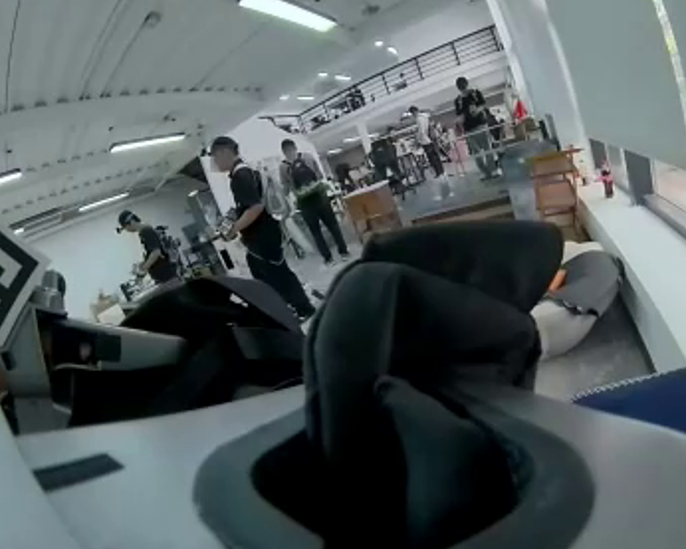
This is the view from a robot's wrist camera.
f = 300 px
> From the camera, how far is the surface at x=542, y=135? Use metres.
roughly 2.061 m
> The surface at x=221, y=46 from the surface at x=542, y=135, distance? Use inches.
roughly 131.8 in
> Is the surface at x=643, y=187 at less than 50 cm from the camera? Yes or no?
no
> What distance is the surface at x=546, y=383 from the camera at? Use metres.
roughly 1.036 m
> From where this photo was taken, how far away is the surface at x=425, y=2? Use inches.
roughly 99.2 in
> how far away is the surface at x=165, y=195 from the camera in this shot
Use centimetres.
roughly 579.8 cm
